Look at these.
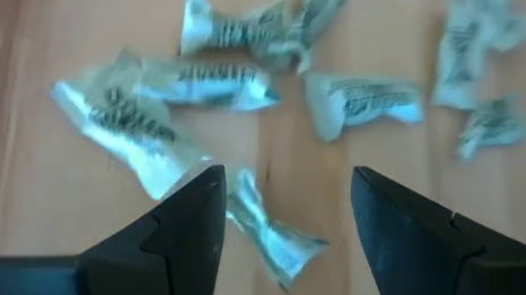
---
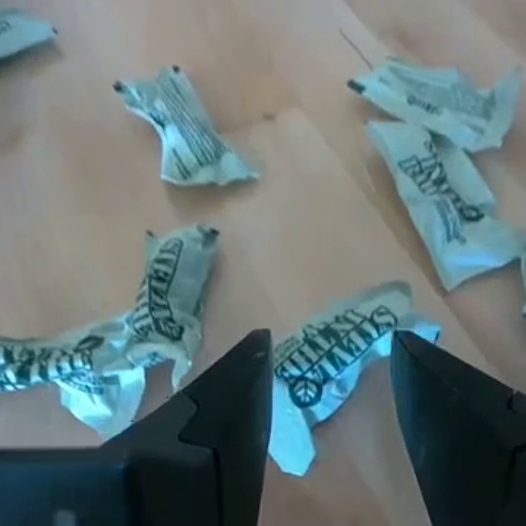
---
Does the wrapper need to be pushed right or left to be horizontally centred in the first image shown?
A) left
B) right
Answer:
A)
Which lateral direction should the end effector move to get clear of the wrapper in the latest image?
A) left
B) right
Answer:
A)
